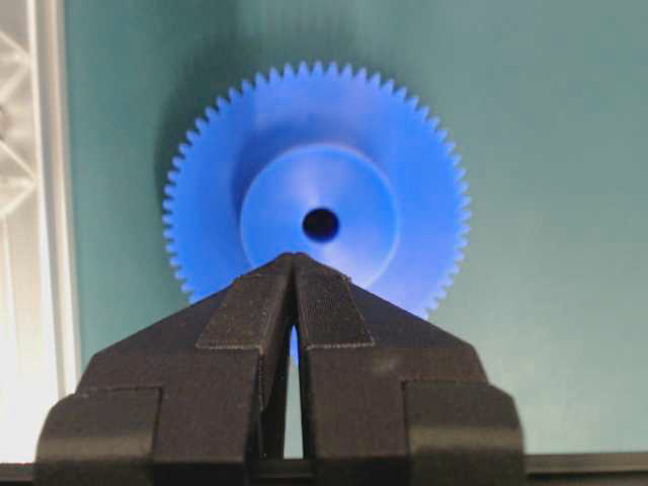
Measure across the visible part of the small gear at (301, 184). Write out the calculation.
Physical size ≈ 9.9 cm
Opposite edges: (168, 176), (465, 194)
Size in pixels = √((465 - 168)² + (194 - 176)²) = 298 px
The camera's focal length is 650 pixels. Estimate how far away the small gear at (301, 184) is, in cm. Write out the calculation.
Distance = focal length · physical size / size in pixels = 650 · 9.9 / 298 = 21.6 cm
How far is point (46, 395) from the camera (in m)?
0.214
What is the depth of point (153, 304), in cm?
23.3
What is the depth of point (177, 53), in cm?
21.6
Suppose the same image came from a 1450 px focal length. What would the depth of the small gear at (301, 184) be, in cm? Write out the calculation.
Distance = focal length · physical size / size in pixels = 1450 · 9.9 / 298 = 48.2 cm
